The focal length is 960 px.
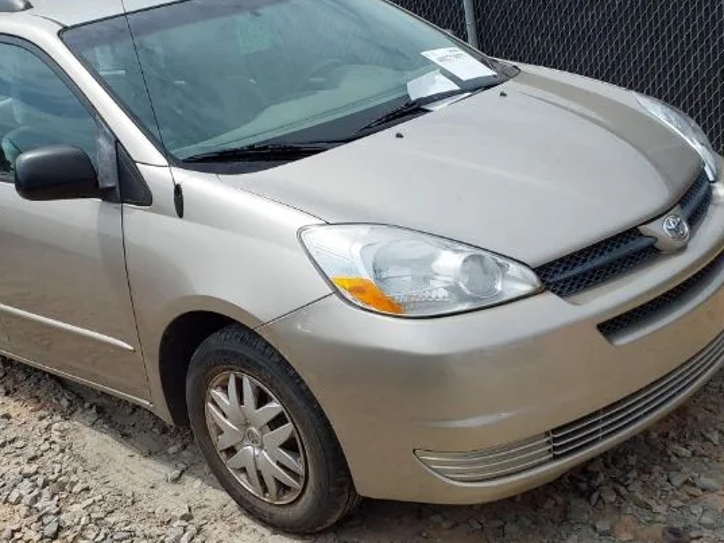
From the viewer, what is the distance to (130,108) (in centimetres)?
343

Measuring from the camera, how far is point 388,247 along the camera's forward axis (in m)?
2.83

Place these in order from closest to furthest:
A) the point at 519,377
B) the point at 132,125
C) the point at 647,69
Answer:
the point at 519,377, the point at 132,125, the point at 647,69

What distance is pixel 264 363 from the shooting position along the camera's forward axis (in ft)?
9.76

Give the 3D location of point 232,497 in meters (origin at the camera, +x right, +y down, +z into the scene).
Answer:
(-0.47, 0.82, 3.44)

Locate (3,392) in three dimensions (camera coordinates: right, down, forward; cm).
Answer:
(-187, 63, 487)

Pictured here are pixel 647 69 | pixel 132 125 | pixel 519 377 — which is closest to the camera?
pixel 519 377

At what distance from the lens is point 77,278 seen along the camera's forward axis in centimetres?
360

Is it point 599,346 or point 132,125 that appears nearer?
point 599,346

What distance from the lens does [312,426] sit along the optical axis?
9.63ft

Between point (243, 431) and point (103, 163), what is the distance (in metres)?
1.09

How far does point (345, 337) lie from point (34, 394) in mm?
2641

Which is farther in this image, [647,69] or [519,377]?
[647,69]

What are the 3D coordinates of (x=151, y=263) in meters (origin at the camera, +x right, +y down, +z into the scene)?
(-0.72, -0.03, 3.26)

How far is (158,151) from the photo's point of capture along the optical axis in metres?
3.31

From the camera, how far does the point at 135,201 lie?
3325 millimetres

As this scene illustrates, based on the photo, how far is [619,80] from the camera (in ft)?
23.1

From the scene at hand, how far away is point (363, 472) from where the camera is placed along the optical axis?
2925 mm

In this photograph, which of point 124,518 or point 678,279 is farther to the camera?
point 124,518

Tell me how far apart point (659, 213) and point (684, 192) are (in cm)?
23

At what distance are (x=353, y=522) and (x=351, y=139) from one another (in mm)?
1324

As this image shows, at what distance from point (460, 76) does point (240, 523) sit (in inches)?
77.3

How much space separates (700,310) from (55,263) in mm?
2319
